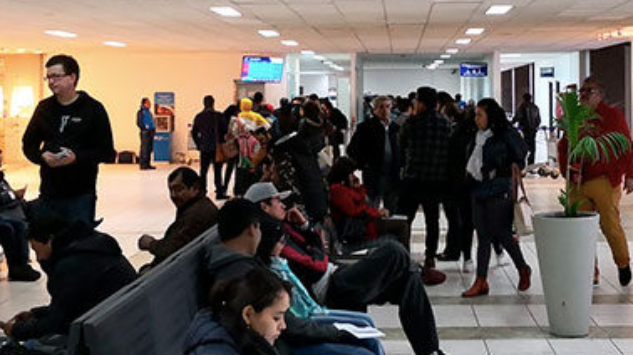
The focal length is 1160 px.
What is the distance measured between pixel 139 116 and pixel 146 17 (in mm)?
10699

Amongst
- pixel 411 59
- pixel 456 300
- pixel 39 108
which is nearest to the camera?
pixel 39 108

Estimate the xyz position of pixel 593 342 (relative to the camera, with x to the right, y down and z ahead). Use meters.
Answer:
(1.82, 1.08, 7.49)

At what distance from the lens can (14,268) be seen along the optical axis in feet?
35.4

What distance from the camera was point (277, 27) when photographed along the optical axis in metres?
20.7

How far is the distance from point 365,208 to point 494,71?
2277 centimetres

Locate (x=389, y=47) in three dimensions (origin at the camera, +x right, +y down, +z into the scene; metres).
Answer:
(1.83, -3.23, 29.07)

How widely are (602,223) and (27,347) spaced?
5856 millimetres

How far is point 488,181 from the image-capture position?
30.7 feet

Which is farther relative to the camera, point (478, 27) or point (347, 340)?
point (478, 27)

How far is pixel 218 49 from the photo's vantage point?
28115 millimetres

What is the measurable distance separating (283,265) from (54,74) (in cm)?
200

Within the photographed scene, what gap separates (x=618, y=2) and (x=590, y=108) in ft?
24.7

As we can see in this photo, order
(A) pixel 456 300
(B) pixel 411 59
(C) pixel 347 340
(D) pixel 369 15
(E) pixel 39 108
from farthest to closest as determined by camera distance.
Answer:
(B) pixel 411 59 > (D) pixel 369 15 > (A) pixel 456 300 > (E) pixel 39 108 > (C) pixel 347 340

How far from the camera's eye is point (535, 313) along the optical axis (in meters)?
8.50

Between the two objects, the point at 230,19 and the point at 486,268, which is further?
the point at 230,19

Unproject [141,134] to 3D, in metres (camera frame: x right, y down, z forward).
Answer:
(-4.18, -1.02, 28.37)

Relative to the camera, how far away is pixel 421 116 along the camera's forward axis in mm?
10119

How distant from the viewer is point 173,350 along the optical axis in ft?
15.0

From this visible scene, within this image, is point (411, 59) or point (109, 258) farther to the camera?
point (411, 59)

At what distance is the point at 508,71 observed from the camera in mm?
50238

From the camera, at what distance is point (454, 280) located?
10322mm

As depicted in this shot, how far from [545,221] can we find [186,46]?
19.5 metres
